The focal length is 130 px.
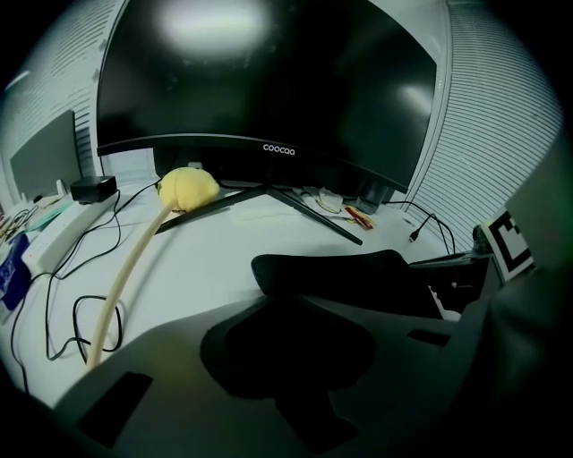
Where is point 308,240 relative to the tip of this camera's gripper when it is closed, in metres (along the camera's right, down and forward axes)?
(0.028, -0.038, 0.091)

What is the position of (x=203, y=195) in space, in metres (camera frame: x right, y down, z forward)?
(-0.119, -0.051, 0.177)

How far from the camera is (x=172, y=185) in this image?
14.8 cm

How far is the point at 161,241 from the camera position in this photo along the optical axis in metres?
0.133

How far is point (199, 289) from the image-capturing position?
108 millimetres

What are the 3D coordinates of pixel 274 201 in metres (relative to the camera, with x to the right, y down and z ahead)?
(-0.020, -0.055, 0.256)

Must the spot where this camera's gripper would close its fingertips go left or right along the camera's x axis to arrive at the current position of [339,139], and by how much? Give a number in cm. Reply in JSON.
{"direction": "right", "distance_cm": 7.2}

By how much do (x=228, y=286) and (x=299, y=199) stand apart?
241mm

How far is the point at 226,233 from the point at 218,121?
14.4 cm

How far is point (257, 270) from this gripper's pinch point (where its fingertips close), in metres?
0.049

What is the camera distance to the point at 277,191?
0.257 metres

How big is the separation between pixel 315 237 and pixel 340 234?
0.188ft

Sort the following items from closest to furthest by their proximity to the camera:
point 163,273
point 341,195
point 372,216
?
point 163,273
point 372,216
point 341,195

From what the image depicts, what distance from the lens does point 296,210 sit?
0.254 m

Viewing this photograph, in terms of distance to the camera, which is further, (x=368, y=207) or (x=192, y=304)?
(x=368, y=207)

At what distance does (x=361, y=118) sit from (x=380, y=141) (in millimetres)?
56

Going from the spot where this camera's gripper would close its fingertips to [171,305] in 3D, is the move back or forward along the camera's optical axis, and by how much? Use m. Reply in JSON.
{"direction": "back", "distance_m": 0.023}

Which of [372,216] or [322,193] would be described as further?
[372,216]

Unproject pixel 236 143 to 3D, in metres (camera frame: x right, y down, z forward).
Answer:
(-0.060, -0.109, 0.147)

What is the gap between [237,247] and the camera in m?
0.159

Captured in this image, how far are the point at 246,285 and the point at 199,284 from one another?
46 mm

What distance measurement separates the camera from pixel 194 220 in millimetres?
176

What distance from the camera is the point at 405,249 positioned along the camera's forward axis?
0.256 m

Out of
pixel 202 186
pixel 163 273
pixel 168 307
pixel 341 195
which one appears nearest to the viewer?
pixel 168 307

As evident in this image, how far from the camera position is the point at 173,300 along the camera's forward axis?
91mm

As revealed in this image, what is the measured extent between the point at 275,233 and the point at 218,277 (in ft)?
0.325
